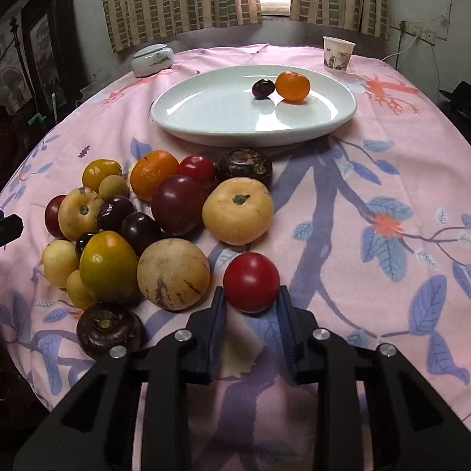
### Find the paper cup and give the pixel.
(338, 54)

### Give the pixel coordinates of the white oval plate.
(212, 120)

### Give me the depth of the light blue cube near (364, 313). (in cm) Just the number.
not in frame

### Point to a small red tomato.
(251, 282)

